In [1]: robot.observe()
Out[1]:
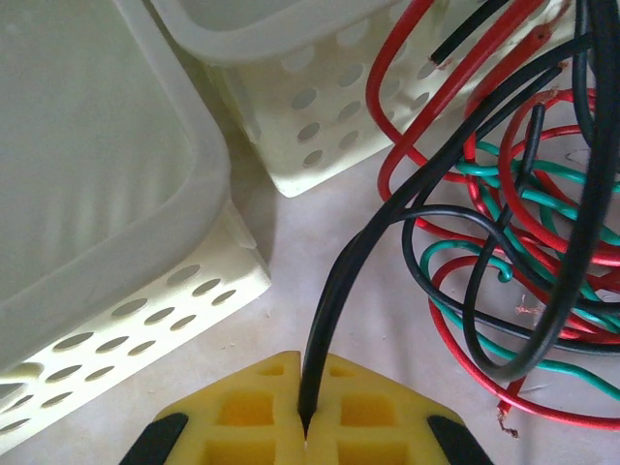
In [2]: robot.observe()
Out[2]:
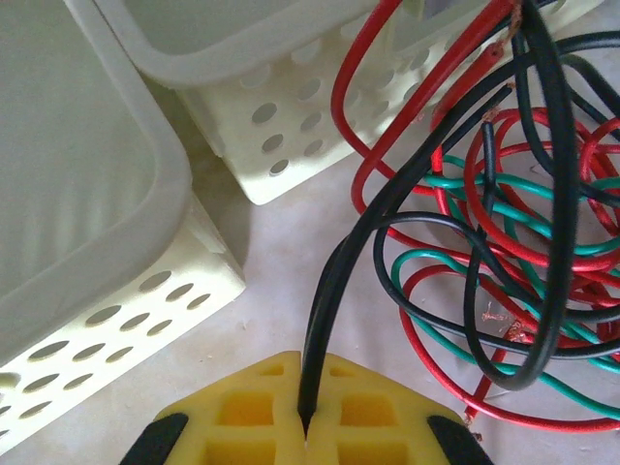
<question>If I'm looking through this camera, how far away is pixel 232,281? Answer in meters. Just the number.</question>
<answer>0.123</answer>
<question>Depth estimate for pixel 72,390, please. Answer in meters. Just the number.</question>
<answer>0.116</answer>
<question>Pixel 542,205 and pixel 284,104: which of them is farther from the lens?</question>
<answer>pixel 542,205</answer>
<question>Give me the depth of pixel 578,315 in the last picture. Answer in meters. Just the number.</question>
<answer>0.100</answer>
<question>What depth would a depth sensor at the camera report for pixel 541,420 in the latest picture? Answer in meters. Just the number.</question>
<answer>0.114</answer>
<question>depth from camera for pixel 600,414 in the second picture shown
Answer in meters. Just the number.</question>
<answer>0.114</answer>
